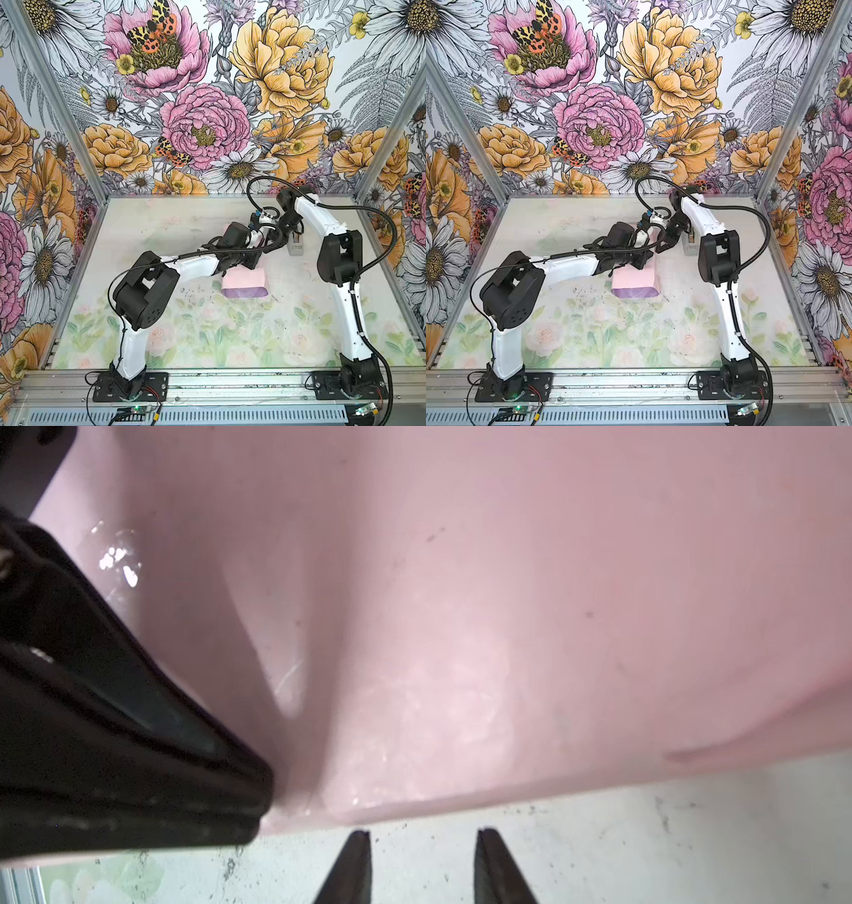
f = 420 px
lateral and vertical gripper move to the paper @ <548, 477> (cm; positive means left and up) ... -2.1, 7.5
the paper @ <548, 477> camera depth (cm) ... 6.7
